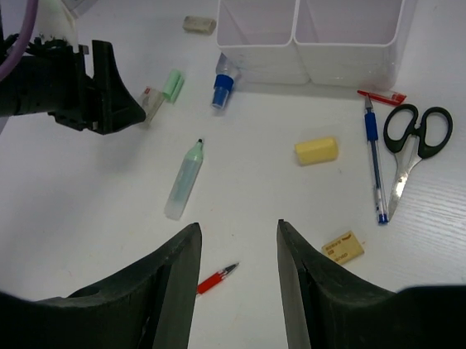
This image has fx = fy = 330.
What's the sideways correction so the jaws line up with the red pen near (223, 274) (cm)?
2.2 centimetres left
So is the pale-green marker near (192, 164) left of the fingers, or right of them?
left
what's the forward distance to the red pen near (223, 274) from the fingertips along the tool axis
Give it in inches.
2.8 inches
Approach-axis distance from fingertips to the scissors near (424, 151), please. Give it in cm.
13.6 centimetres
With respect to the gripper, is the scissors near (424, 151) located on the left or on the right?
right
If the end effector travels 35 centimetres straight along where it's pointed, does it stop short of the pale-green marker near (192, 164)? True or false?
false
